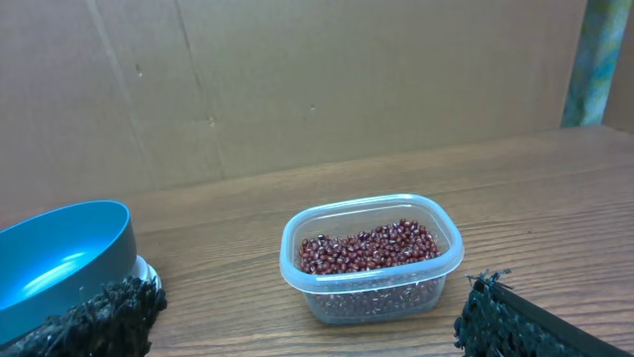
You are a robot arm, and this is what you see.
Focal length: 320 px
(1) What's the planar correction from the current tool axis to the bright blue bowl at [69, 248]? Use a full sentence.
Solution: The sideways and vertical offset from the gripper's axis to the bright blue bowl at [69, 248] is 29.0 centimetres left and 16.1 centimetres down.
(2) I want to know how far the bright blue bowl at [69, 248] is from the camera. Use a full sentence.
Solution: The bright blue bowl at [69, 248] lies at roughly 37.6 centimetres from the camera.
